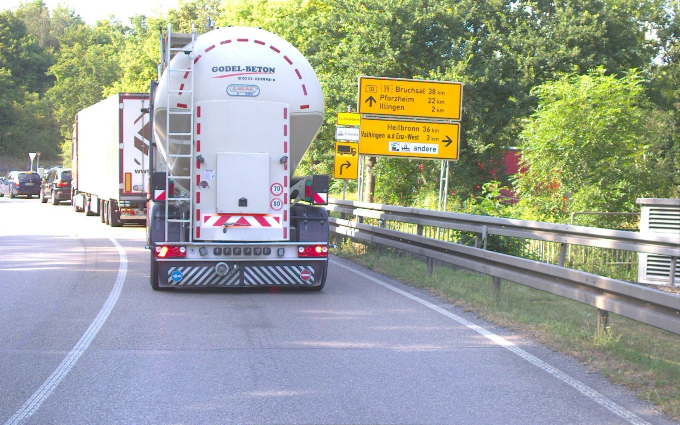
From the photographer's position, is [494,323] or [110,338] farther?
[494,323]

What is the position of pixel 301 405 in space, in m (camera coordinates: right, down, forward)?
(-0.26, 1.40, 8.66)

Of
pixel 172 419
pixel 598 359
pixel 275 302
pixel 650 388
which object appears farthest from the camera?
pixel 275 302

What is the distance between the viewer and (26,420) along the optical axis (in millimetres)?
7942

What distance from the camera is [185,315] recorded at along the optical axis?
14.3 metres

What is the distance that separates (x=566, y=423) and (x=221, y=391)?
2.67 metres

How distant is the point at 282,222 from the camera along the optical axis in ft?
55.0

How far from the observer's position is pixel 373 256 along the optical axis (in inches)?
954

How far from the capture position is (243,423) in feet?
26.0

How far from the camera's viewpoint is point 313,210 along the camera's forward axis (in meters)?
17.4

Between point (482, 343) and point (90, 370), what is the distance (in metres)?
4.03

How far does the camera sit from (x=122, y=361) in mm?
10599

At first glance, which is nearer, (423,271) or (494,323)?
(494,323)

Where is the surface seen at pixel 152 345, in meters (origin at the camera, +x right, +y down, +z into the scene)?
(-1.78, 1.31, 11.68)

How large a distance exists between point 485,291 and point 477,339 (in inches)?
222

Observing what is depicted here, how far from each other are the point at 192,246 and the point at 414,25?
72.3 feet

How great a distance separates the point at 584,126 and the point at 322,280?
13.7 meters

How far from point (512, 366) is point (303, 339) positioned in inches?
98.5

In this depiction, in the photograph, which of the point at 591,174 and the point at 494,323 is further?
the point at 591,174

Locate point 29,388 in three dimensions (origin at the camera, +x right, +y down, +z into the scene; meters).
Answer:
(-2.33, 1.35, 9.17)

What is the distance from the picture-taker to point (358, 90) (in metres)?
37.5

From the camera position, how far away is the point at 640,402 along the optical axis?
8833mm

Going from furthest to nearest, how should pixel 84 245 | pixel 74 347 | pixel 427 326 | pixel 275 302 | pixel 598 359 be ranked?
pixel 84 245 → pixel 275 302 → pixel 427 326 → pixel 74 347 → pixel 598 359
